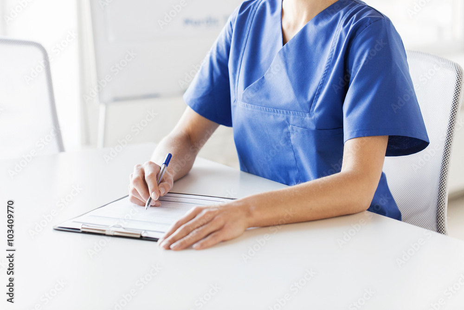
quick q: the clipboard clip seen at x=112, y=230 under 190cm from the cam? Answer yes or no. yes
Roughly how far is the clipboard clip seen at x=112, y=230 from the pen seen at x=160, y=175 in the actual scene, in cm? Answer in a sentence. I'd say 20.6cm.
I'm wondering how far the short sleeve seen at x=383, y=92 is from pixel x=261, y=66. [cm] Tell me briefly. Close to 32.0cm.
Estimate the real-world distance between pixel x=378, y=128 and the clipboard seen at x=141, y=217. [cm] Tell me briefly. Best guess: 44.4cm.
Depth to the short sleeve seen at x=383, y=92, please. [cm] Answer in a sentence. The depth is 115.5cm.
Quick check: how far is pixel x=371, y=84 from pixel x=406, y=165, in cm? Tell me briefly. approx 30.8cm
